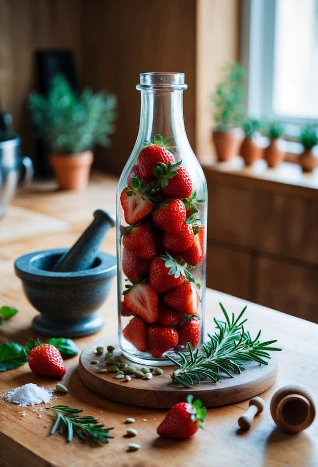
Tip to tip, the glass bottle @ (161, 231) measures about 26.3 centimeters.
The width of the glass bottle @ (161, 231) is 8.1 centimeters.
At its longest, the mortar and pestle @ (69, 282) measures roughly 14.2 centimeters.
